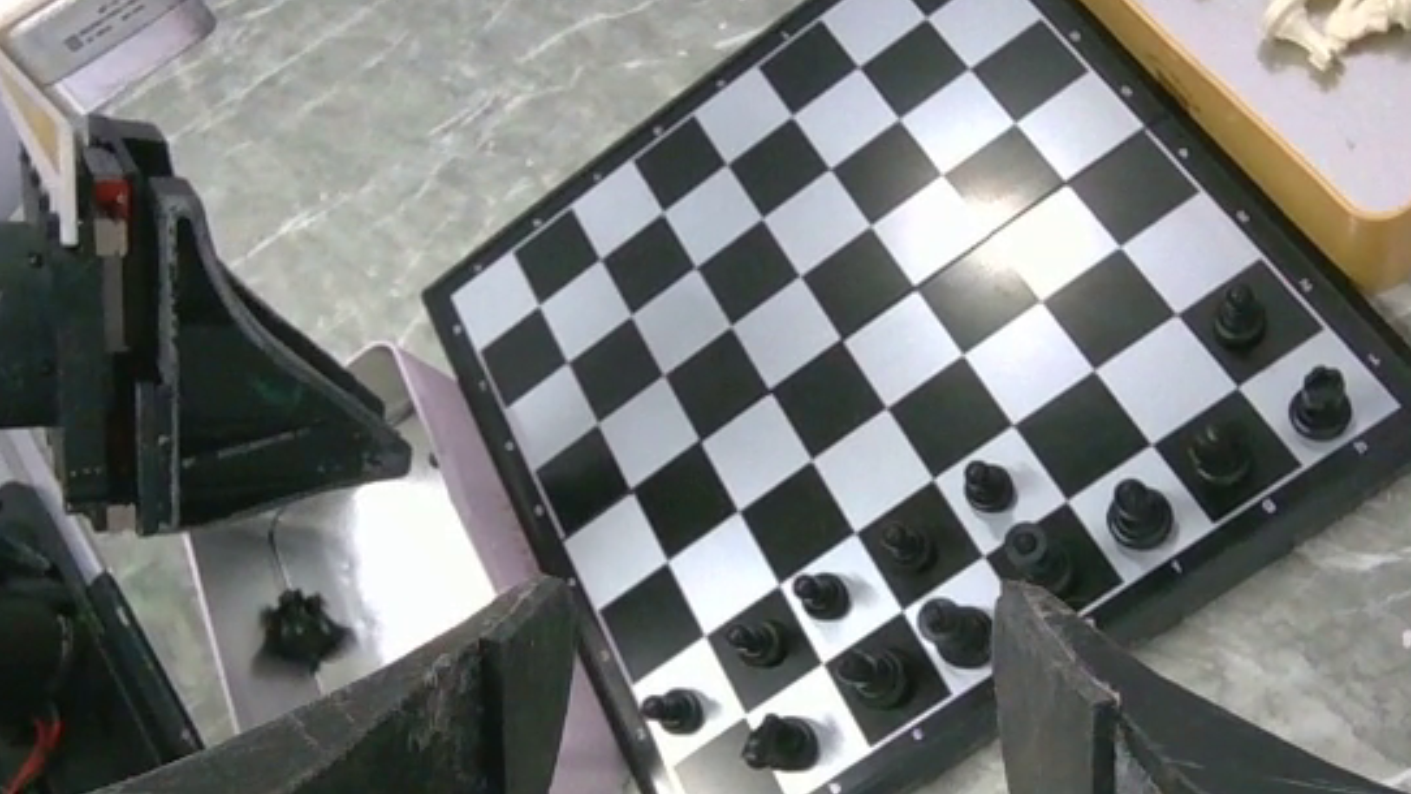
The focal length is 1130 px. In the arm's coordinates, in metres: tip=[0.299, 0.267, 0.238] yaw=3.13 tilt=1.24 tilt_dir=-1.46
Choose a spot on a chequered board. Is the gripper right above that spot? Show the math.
Chequered board: pixel (876, 274)
Spot straight below the gripper: (1050, 758)
Offset right in the picture ≈ -0.049 m
Offset up in the picture ≈ 0.169 m
Picture right, in the arm's axes = (cos(yaw), sin(yaw)) = (cos(3.13), sin(3.13)) = (-1.000, 0.012)
Picture up, in the arm's axes = (-sin(yaw), cos(yaw)) = (-0.012, -1.000)
Move = offset right * picture right + offset up * picture up = -0.049 * (-1.000, 0.012) + 0.169 * (-0.012, -1.000) = (0.047, -0.170) m
Target = tip + move = (0.299, 0.267) + (0.047, -0.170) = (0.346, 0.097) m
Length of the move = sqrt(0.047^2 + (-0.170)^2) = 0.176 m
Lined up (within 0.02 m)? 0.176 >= 0.02, so no
